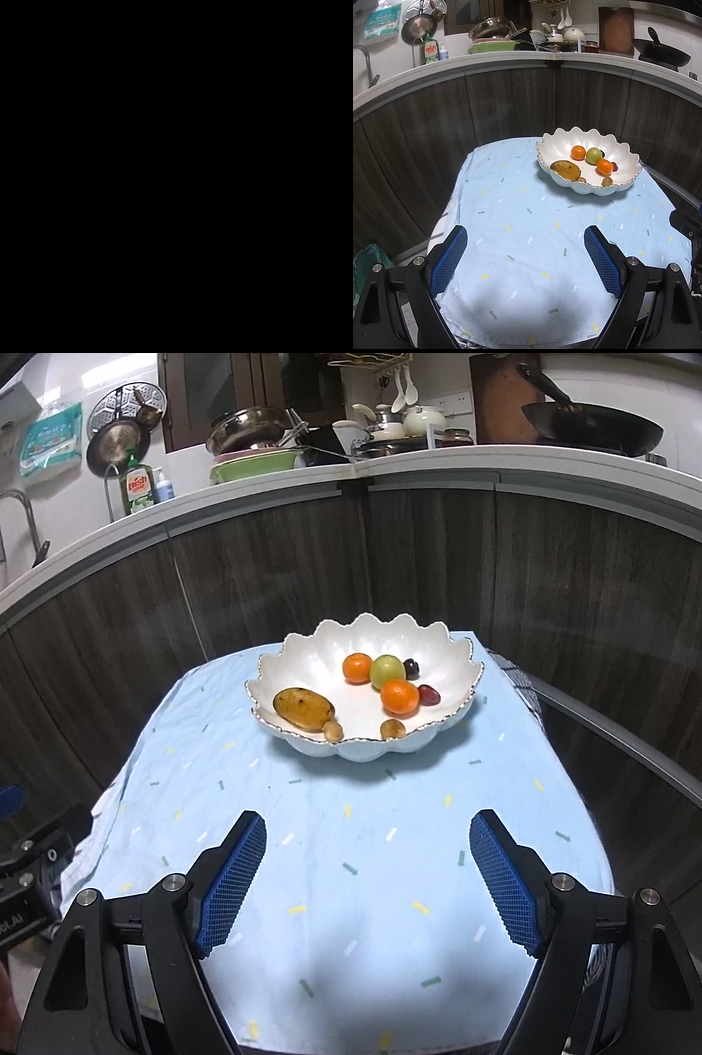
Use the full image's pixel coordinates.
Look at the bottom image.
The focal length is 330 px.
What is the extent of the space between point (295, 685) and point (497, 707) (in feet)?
0.895

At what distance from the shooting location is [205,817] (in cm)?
31.8

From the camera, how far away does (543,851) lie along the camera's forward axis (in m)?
0.230

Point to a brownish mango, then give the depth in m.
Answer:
[304,708], 0.373 m

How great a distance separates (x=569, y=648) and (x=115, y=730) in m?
0.903

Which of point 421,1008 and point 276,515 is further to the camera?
point 276,515

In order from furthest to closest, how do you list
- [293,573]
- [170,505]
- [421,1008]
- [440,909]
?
1. [293,573]
2. [170,505]
3. [440,909]
4. [421,1008]

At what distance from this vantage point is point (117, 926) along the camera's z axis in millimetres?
54

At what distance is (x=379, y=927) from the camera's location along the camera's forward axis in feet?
0.685

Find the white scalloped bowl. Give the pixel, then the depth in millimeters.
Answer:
(309, 661), 489 millimeters

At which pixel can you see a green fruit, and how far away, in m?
(386, 672), 0.423 m

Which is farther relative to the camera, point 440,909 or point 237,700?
point 237,700

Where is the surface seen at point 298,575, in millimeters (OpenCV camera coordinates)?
(-120, -294, 715)

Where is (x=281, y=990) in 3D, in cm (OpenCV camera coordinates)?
(-5.4, 20.6, 17.1)

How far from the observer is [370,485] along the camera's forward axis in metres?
0.640

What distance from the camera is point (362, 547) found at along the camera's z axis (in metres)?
0.766

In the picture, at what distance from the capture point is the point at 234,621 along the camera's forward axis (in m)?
0.684

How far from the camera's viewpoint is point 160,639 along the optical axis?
1.984 ft

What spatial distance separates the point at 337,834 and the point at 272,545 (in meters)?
0.607

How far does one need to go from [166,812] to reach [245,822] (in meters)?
0.298
